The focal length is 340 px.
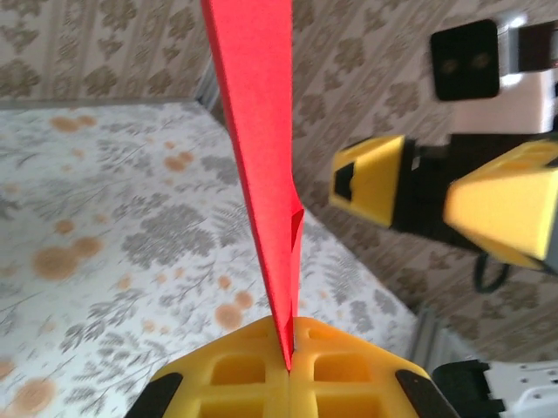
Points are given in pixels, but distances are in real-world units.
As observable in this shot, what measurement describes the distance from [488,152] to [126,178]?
0.504 meters

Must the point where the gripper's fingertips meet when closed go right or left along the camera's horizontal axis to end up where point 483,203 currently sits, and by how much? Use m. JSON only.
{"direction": "right", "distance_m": 0.072}

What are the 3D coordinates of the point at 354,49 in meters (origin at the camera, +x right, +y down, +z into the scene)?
(0.146, -0.323, 0.679)

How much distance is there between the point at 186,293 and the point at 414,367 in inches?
16.77

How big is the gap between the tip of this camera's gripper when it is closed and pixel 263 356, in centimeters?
2.5

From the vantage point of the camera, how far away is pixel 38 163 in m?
0.468

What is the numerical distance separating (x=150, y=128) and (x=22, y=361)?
0.459 meters

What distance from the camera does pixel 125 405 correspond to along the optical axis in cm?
33.1

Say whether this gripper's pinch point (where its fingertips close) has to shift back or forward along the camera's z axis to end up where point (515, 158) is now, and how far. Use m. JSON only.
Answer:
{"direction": "forward", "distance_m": 0.044}

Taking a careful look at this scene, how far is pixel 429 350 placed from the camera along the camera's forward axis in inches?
25.47

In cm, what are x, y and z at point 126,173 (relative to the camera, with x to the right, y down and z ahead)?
(-24.9, -5.8, 54.3)

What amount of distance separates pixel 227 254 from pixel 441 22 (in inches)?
21.53

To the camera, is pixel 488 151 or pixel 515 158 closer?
pixel 515 158

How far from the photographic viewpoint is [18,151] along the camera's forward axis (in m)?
0.463

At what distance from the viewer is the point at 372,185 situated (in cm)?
20.0

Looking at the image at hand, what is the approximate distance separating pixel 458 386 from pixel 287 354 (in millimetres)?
453

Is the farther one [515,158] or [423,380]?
[515,158]

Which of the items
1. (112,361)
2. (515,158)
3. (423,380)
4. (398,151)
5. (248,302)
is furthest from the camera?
(248,302)

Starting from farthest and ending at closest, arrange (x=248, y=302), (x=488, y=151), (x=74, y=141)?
(x=74, y=141) → (x=248, y=302) → (x=488, y=151)

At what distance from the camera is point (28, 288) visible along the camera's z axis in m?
0.355

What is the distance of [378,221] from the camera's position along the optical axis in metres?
0.210

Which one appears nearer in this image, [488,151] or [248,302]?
[488,151]

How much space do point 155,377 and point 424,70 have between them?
2.284 ft

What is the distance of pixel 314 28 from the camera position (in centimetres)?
70.8

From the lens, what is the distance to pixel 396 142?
207 millimetres

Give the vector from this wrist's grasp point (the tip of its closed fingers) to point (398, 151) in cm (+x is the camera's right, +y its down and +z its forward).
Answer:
(7.1, -7.0, 11.7)

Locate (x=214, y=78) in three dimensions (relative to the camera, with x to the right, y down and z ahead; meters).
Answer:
(-0.166, -0.325, 0.840)
